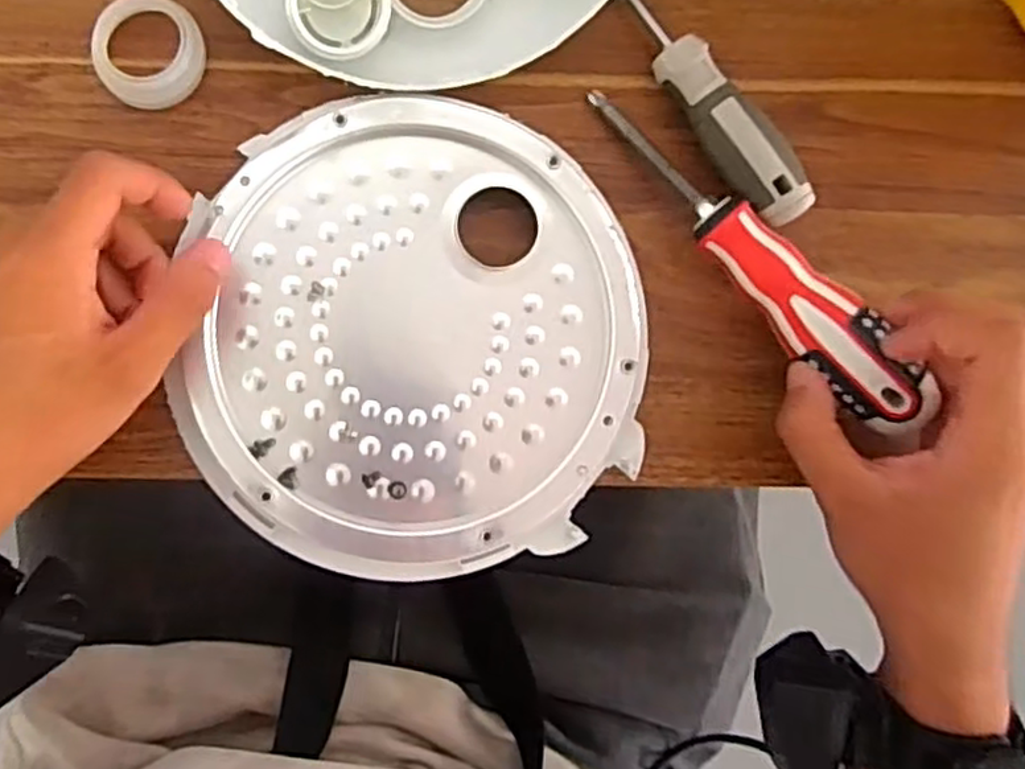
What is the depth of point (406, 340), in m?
0.330
